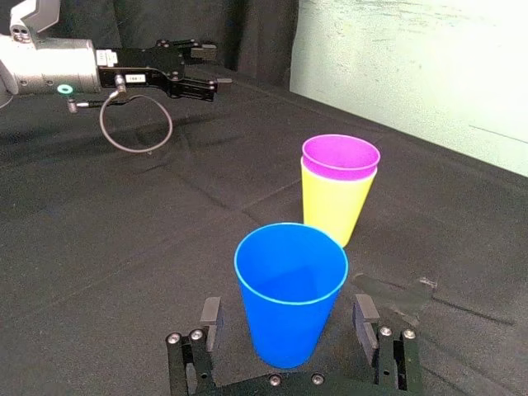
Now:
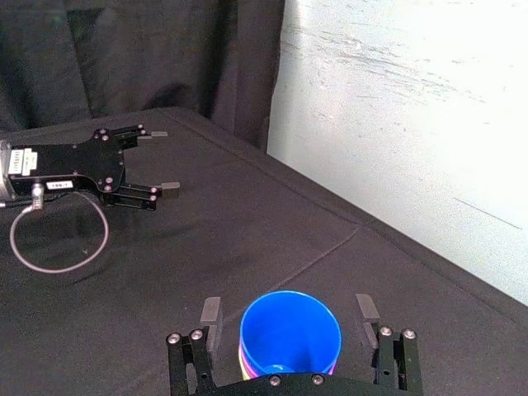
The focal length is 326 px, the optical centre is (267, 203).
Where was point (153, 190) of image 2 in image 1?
[211, 82]
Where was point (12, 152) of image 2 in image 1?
[97, 51]
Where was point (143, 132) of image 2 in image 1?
[195, 44]
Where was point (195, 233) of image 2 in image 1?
[238, 142]
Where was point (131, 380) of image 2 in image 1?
[205, 222]
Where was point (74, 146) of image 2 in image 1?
[143, 50]
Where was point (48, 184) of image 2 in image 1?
[126, 77]
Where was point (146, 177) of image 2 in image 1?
[188, 109]
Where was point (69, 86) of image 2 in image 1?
[109, 42]
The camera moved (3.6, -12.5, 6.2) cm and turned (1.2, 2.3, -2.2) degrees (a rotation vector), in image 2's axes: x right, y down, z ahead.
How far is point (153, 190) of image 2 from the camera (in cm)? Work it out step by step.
Match in image 1: (211, 82)
Lens distortion: small
Corrected for the turn = (211, 82) rotated by (-1.2, -2.3, 2.2) degrees = (202, 87)
Parallax in y = 87 - 190 = -103 px
Pixels from centre = 87 - 203 = -116 px
Depth = (focal length * move down - pixels from centre * move ahead) / parallax = (326 * (-12.5) - (-116) * 6.2) / (-103) = (-4075 - (-719.2)) / (-103) = -3355.8 / (-103) = 32.6 cm
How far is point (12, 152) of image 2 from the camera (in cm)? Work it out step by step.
Match in image 1: (97, 51)
Lens distortion: small
Corrected for the turn = (97, 51) rotated by (-1.2, -2.3, 2.2) degrees = (88, 49)
Parallax in y = 49 - 152 = -103 px
Pixels from centre = 49 - 203 = -154 px
Depth = (focal length * move down - pixels from centre * move ahead) / parallax = (326 * (-12.5) - (-154) * 6.2) / (-103) = (-4075 - (-954.8)) / (-103) = -3120.2 / (-103) = 30.3 cm
